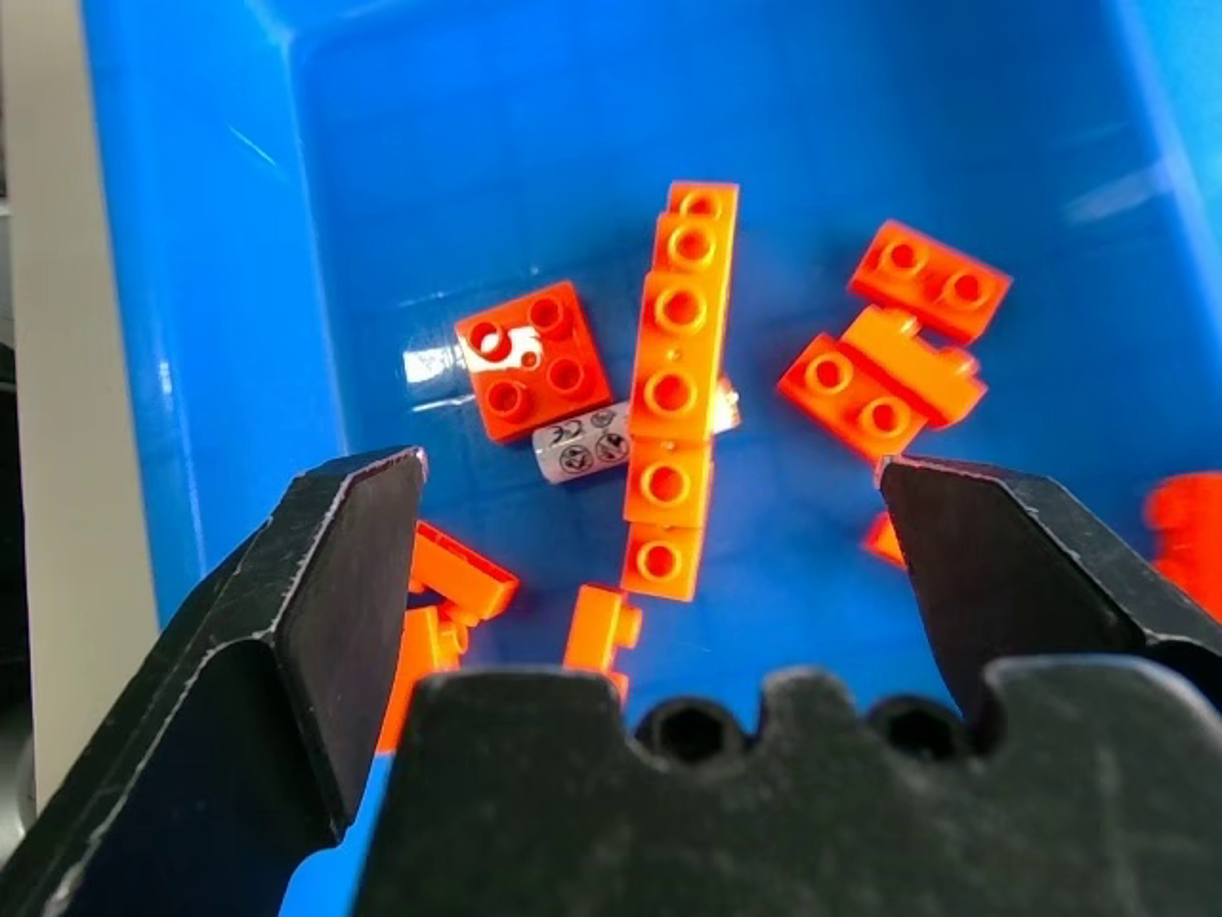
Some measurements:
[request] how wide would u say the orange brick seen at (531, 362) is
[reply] That'd be about 3.0 cm.
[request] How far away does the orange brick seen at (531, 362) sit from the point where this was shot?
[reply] 17.8 cm or so.
